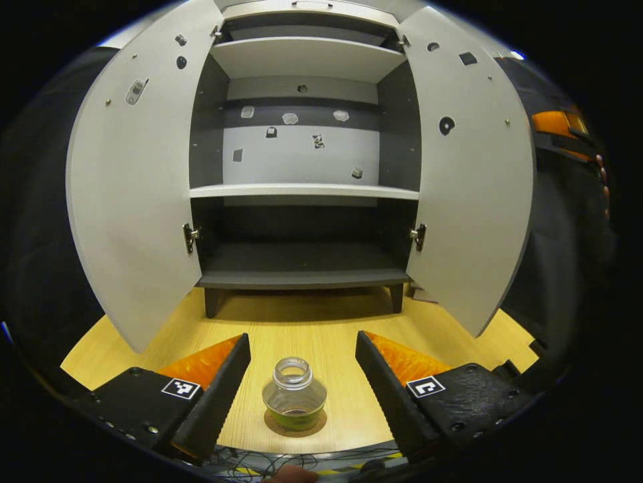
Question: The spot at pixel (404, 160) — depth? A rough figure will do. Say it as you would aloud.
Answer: Four hundred seventy-five millimetres

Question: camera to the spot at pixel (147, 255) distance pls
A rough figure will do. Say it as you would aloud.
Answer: Two hundred eighteen millimetres

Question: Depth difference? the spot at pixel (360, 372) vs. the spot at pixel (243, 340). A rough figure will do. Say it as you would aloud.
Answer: One hundred ninety-three millimetres

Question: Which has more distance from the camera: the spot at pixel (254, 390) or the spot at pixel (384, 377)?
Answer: The spot at pixel (254, 390)

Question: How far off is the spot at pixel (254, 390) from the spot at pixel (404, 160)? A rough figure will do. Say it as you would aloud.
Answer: Six hundred forty-three millimetres

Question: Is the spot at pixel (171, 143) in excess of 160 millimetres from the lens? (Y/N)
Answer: Y

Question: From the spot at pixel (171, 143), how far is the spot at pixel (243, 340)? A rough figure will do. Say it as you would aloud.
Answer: Three hundred thirty-eight millimetres

